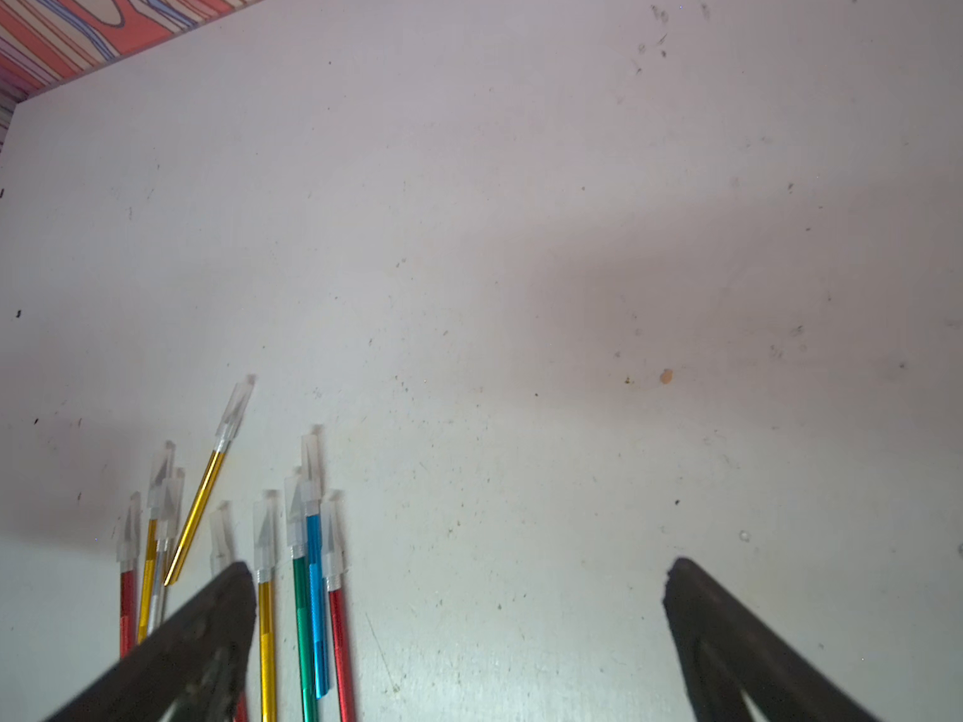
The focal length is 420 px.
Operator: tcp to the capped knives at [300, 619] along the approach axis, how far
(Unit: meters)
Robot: ~0.100 meters
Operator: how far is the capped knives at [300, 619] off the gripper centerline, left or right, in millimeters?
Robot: left by 102 millimeters
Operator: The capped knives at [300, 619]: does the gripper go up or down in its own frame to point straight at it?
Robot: down
